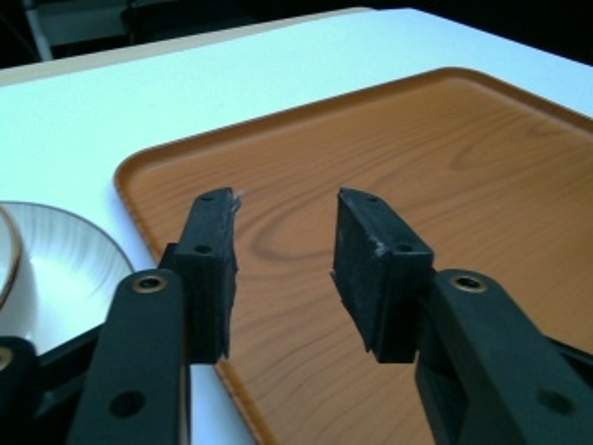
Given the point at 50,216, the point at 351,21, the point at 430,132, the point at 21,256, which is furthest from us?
the point at 351,21

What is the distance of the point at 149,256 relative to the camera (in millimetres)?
224

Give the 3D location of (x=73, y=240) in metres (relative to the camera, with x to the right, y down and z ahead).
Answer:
(-0.118, 0.009, 0.203)

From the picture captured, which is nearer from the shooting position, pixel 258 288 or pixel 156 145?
pixel 258 288

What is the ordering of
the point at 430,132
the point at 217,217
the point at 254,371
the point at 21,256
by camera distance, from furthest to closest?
the point at 430,132, the point at 254,371, the point at 21,256, the point at 217,217

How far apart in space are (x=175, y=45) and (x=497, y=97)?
0.388m

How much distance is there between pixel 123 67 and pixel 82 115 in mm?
105

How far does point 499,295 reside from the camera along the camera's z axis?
75mm

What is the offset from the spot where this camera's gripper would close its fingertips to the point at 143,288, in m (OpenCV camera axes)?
(-0.028, 0.010, -0.040)

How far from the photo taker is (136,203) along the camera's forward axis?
0.830 feet

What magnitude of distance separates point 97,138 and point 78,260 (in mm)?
146

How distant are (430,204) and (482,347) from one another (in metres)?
0.230

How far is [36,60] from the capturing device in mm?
1554

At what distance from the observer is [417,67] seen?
1.523 feet

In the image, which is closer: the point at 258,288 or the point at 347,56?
the point at 258,288

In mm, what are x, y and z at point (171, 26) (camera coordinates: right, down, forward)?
(-372, -580, 1160)

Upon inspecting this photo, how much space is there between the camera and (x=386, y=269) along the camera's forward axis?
82 mm

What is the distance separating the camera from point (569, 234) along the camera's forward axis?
272mm

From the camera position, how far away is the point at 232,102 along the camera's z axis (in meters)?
0.370

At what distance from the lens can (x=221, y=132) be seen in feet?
1.008

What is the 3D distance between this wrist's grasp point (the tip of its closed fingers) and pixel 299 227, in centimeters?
14.0

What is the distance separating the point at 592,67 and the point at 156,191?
1.715ft

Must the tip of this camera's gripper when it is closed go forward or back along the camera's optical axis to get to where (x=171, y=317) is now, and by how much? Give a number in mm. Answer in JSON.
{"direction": "back", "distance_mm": 48}

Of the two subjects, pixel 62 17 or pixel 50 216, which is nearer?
pixel 50 216

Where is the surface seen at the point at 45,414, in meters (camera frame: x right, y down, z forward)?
(-0.038, 0.029, 0.057)

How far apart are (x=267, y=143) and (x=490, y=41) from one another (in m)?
0.398

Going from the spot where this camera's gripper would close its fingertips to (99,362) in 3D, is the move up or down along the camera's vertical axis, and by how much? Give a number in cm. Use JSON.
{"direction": "down", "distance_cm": 1.8}
